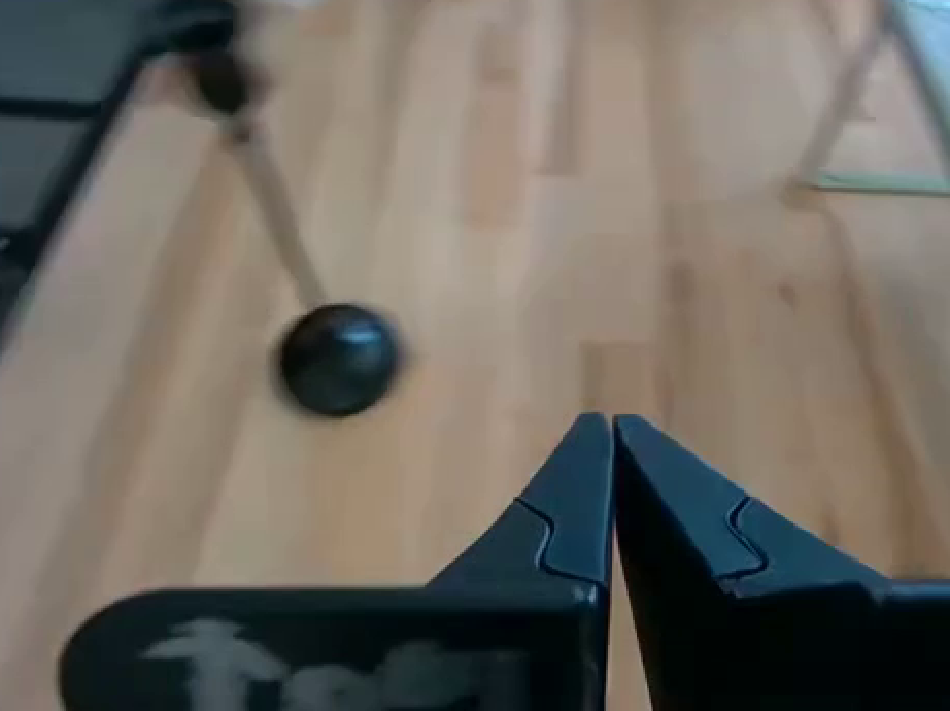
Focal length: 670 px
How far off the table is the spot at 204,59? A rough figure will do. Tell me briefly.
Relative to the table, the height of the spot at 204,59 is 199 millimetres.

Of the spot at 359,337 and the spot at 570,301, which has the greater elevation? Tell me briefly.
Of the spot at 359,337 and the spot at 570,301, the spot at 359,337 is higher.

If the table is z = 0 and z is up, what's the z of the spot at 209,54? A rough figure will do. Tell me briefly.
Relative to the table, the height of the spot at 209,54 is 200 millimetres.

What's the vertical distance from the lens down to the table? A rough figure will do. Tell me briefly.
The lens's height over the table is 332 millimetres.

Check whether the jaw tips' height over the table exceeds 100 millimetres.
yes

